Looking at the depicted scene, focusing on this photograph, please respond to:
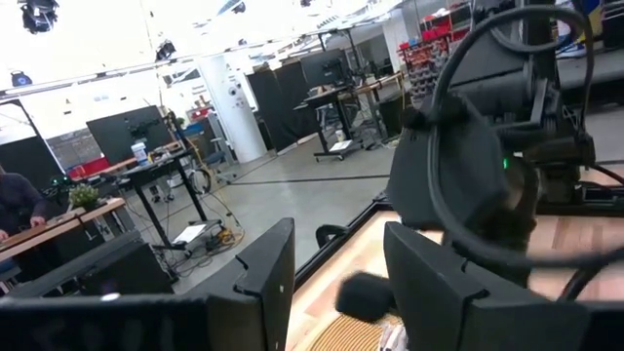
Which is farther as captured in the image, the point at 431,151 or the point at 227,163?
the point at 227,163

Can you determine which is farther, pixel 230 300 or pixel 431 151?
pixel 431 151

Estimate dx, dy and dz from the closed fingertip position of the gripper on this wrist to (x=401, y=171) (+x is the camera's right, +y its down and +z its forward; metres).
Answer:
(0.044, -0.024, 0.089)

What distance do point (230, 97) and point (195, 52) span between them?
0.887m

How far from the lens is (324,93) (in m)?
3.952

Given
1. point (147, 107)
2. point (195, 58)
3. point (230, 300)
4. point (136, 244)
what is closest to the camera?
point (230, 300)

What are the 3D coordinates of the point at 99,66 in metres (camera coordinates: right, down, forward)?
(-3.049, -1.588, 4.435)

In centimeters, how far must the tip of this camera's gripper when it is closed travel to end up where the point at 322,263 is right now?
54.4

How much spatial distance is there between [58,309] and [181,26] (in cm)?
577.6

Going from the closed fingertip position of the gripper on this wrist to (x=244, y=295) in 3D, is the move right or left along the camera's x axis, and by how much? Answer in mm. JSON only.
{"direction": "left", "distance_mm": 23}

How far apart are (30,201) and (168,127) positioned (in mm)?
1219

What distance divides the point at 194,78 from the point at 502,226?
5.687 metres

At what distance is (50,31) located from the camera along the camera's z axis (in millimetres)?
4056

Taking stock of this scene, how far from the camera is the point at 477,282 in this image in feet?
0.212

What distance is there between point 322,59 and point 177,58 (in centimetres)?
245.0

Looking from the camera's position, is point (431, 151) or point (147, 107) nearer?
point (431, 151)

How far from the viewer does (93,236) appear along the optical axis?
93.55 inches

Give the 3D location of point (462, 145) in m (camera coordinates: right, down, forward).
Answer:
(0.081, -0.018, 0.172)

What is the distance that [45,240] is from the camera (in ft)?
7.051

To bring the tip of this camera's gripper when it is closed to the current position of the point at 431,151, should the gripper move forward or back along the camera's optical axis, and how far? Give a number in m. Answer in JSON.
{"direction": "forward", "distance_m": 0.069}

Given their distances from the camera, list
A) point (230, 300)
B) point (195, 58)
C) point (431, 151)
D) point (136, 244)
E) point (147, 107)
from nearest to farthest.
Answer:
1. point (230, 300)
2. point (431, 151)
3. point (136, 244)
4. point (147, 107)
5. point (195, 58)

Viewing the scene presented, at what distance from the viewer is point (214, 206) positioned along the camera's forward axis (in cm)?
383.4

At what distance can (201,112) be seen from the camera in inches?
206.05

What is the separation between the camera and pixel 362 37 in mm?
5222

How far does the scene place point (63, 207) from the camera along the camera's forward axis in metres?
2.555

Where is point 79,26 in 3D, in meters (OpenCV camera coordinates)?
(-3.183, -2.055, 4.224)

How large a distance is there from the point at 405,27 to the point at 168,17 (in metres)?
3.662
